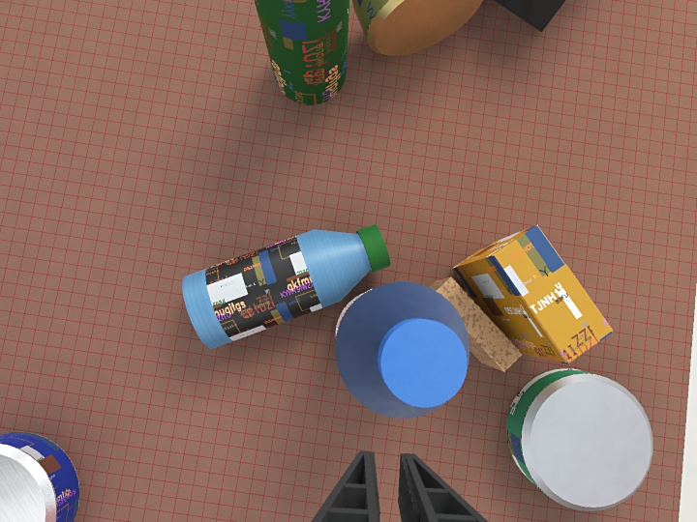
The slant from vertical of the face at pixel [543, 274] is 90 deg.
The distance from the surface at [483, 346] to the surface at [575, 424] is 8.0 cm.
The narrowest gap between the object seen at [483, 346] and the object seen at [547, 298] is 0.5 cm.
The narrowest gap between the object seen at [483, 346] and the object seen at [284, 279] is 3.0 cm.
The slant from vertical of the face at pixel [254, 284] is 85 deg.
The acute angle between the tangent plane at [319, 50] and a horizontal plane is 90 deg.
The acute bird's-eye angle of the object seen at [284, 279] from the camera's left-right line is 20 deg.
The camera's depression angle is 84 deg.
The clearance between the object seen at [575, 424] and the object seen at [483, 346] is 3.0 cm.
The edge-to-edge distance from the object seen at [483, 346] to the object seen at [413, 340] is 0.9 cm.
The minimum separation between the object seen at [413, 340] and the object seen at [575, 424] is 7.2 cm.
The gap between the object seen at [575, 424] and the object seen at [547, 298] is 2.5 cm.
